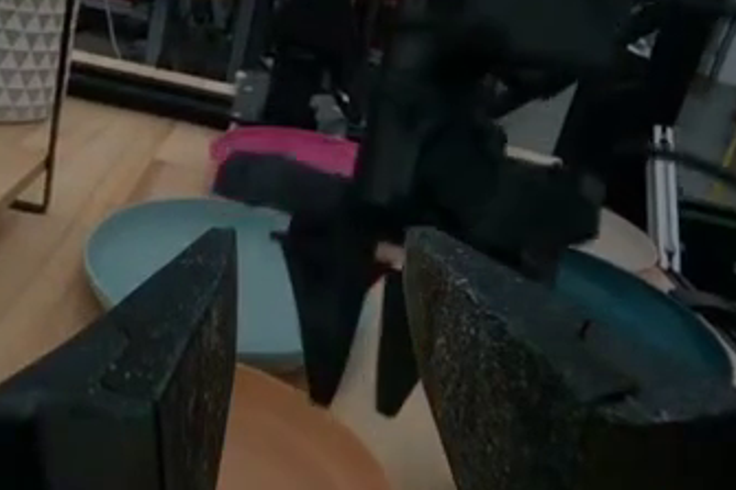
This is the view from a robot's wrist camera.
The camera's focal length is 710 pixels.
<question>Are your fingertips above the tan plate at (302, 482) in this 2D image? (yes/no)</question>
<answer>Yes.</answer>
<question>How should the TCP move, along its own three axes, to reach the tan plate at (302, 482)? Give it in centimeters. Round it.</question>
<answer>It's 1 cm right, 20 cm down and 15 cm forward in the gripper's frame.</answer>
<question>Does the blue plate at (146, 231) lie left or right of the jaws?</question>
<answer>Left, I think.</answer>
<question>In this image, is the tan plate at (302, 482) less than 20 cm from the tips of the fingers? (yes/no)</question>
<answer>no</answer>
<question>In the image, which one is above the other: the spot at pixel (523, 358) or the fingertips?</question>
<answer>The fingertips appear above the spot at pixel (523, 358) in the image.</answer>
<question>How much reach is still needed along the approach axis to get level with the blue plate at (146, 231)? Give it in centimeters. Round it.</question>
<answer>Roughly 34 cm.</answer>
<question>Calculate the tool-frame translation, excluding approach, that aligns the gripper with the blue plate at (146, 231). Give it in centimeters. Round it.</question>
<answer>Shift 9 cm left and 17 cm down.</answer>
